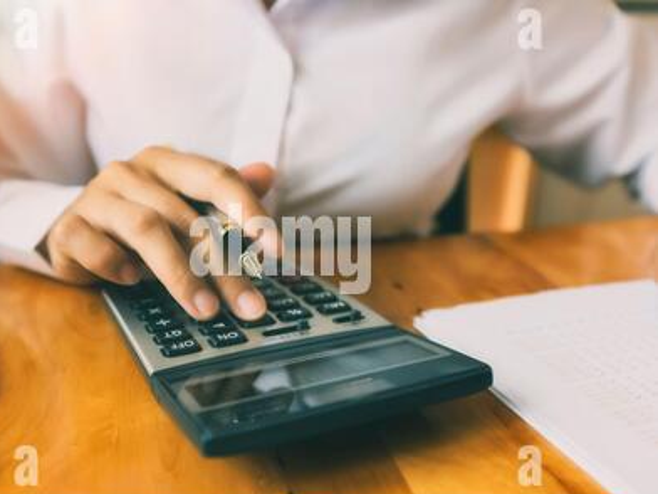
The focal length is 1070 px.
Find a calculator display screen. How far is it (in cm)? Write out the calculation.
Position in the image: (299, 382)
Opposite edges: (182, 402), (443, 352)
Size in pixels = sqrt((443 - 182)**2 + (402 - 352)**2) = 266 px
Actual size ~ 11.5 cm
Distance = focal length * actual size / size in pixels = 1070 * 11.5 / 266 = 46.3 cm
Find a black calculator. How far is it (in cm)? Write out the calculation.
Position in the image: (284, 363)
Opposite edges: (133, 353), (489, 380)
Size in pixels = sqrt((489 - 133)**2 + (380 - 353)**2) = 357 px
Actual size ~ 15.9 cm
Distance = focal length * actual size / size in pixels = 1070 * 15.9 / 357 = 47.7 cm
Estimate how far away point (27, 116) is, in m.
0.70
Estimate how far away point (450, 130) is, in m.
0.72
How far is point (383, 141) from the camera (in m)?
0.71
